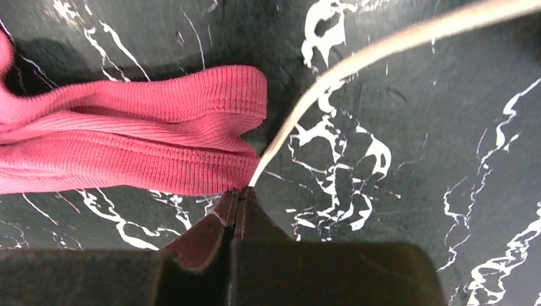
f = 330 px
Prompt: Depth of point column 117, row 53 from the viewer in inches?
Response: about 5.4 in

Prompt: Looking at this photo, what's the depth of point column 142, row 227 in inches?
Response: about 9.1 in

Prompt: Give me the direct distance from point column 247, row 260 to point column 142, row 227. (Unit: inches)
Response: about 8.7 in

Prompt: Estimate depth: point column 440, row 151. (Unit: inches)
Response: about 6.6 in

Prompt: Measure point column 440, row 151 to point column 516, row 64, straight line. (Unit: inches)
Response: about 2.0 in

Prompt: Which has the lower depth value, point column 516, row 64 or point column 308, row 222?
Response: point column 516, row 64

Prompt: So how far away from us is point column 295, row 103 in this picture in inches?
Response: about 6.0 in

